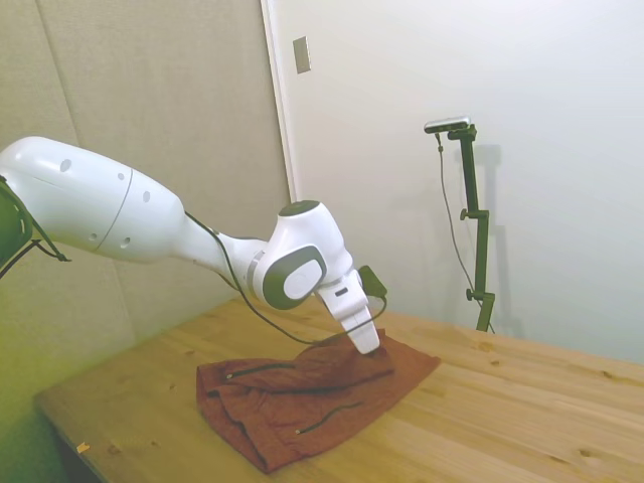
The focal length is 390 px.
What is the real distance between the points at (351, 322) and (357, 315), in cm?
1.5
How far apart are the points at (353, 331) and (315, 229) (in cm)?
17.4
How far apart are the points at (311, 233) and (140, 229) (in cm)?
24.9
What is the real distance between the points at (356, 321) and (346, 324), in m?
0.017
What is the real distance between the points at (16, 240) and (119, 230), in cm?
9.2
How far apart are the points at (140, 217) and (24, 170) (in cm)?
11.1
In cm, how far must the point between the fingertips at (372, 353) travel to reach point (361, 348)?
15.3
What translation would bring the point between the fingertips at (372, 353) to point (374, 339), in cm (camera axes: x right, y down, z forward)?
-1.5, -6.3, -14.1
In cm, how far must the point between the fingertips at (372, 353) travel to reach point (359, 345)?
15.8
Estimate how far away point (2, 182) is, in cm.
35.2
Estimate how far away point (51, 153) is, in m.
0.395
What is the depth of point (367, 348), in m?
0.642
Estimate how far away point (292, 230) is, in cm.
59.6
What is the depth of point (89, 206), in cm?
40.6
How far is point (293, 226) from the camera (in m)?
0.597
